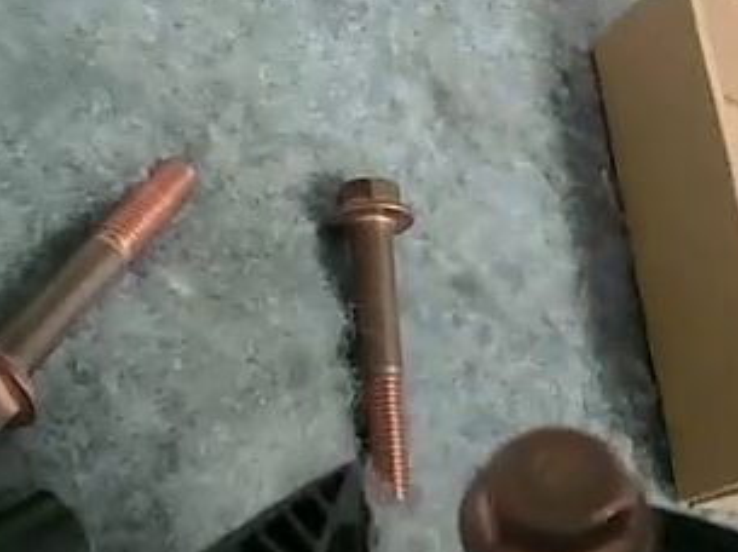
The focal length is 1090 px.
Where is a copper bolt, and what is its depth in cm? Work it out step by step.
Location: (373, 214)
Edges: (370, 465), (375, 179)
Size in pixels = √((375 - 370)² + (465 - 179)²) = 286 px
Actual size ≈ 6.3 cm
Distance = focal length × actual size / size in pixels = 1090 × 6.3 / 286 = 24.0 cm
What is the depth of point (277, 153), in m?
0.25
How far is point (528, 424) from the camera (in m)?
0.26
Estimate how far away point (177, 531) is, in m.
0.20
